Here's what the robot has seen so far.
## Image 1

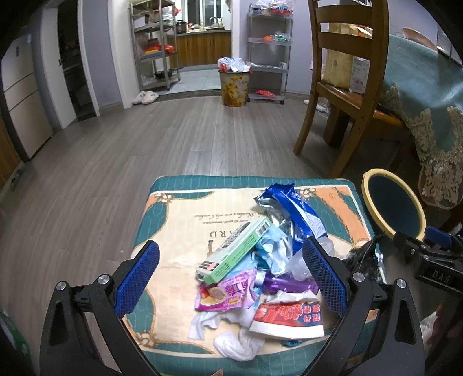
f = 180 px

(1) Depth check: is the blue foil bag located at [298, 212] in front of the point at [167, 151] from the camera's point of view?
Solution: Yes
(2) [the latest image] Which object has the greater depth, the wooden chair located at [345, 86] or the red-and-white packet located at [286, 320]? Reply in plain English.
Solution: the wooden chair
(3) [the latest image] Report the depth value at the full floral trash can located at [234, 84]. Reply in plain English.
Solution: 1.14 m.
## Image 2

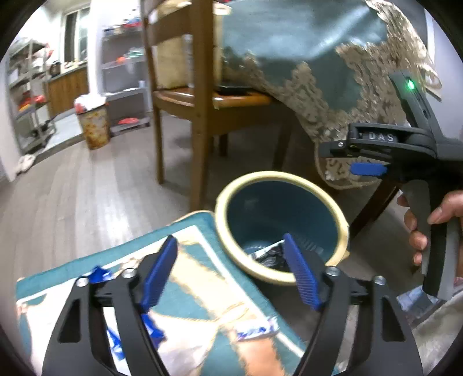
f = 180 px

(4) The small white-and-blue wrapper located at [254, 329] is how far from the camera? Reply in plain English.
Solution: Approximately 0.18 m.
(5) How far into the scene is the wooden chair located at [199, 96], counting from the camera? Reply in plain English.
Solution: About 0.31 m from the camera.
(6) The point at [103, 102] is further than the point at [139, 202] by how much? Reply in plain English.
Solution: 0.19 m behind.
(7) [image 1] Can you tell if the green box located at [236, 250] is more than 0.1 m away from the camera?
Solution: Yes
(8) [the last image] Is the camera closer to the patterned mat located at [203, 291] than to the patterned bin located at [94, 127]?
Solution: Yes
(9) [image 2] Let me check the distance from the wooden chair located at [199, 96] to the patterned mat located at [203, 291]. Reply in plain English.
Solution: Roughly 0.34 m.
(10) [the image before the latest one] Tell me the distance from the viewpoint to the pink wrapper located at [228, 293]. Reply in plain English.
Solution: Around 0.21 m.
